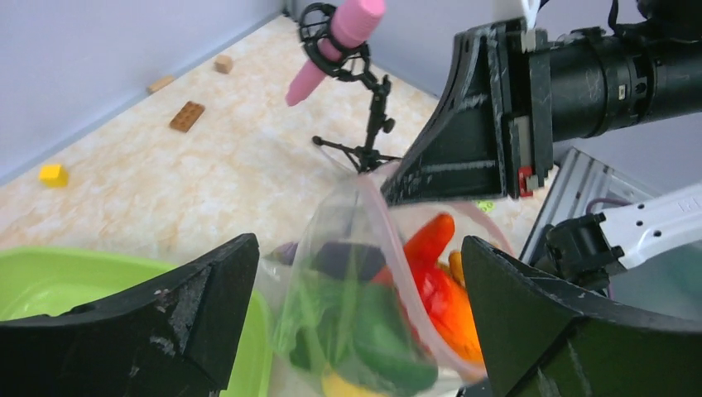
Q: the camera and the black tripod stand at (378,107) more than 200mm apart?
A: Yes.
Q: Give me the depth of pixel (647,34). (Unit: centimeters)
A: The camera is separated from pixel (647,34) by 18.9cm.
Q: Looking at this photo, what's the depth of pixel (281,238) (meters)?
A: The camera is separated from pixel (281,238) by 0.544m.
